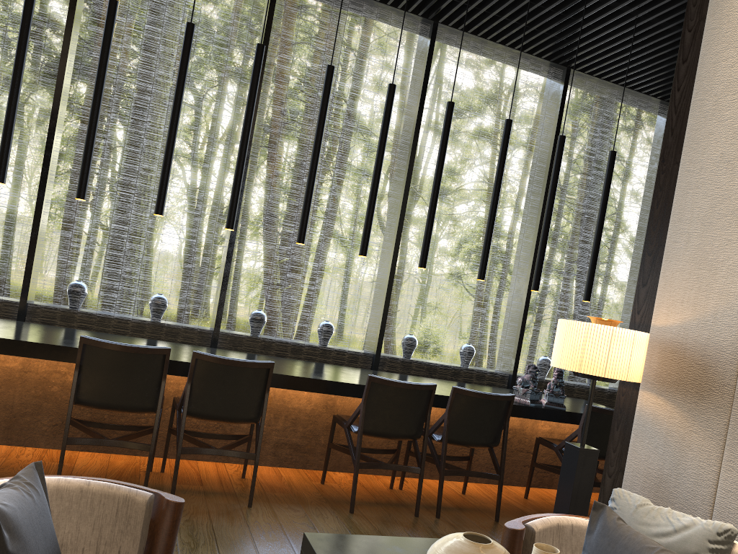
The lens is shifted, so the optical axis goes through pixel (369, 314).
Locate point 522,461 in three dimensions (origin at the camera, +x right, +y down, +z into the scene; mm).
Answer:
(1239, 1184, 5161)

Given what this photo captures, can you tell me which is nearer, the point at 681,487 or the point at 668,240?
the point at 681,487

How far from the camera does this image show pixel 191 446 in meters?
4.30

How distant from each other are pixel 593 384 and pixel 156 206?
9.57ft

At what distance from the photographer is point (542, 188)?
6.50 m

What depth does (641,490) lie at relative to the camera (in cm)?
275

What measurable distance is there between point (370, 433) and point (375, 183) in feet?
5.93

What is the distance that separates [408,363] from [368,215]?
198 centimetres

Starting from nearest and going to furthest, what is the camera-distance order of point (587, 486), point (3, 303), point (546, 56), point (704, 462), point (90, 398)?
point (704, 462) < point (587, 486) < point (90, 398) < point (3, 303) < point (546, 56)

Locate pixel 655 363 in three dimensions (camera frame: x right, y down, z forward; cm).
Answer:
(125, 21, 279)

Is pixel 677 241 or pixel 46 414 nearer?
pixel 677 241

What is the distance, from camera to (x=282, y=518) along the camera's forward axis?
3.51 metres

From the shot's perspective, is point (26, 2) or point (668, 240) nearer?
point (668, 240)

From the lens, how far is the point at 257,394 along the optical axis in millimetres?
3677

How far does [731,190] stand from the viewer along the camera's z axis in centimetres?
256

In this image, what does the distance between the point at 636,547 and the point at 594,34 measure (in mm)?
5040

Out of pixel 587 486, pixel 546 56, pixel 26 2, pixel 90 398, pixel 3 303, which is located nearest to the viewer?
pixel 587 486

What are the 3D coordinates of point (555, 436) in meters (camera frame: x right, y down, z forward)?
(1.53, 1.00, 5.25)

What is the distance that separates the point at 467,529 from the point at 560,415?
55.6 inches

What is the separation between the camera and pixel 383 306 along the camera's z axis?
597 centimetres

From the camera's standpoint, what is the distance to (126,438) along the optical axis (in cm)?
356

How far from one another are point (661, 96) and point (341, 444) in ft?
16.9

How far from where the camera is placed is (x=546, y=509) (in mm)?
4625
